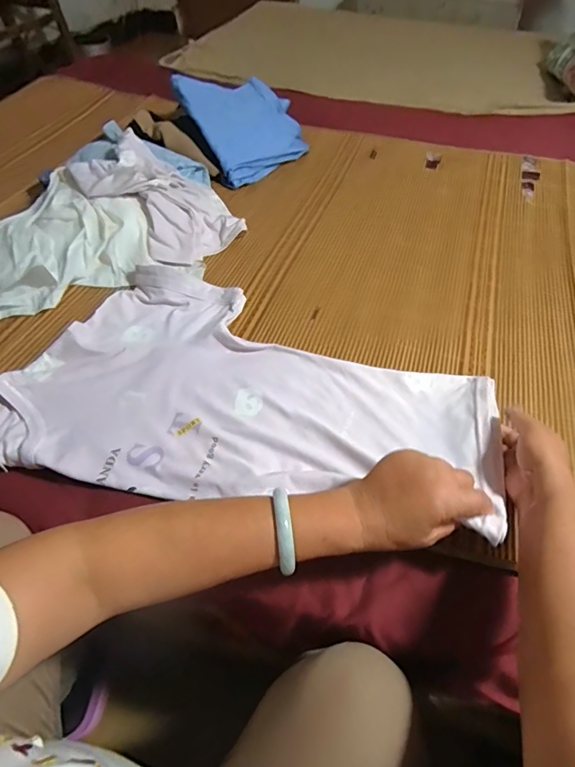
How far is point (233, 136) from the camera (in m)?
0.99
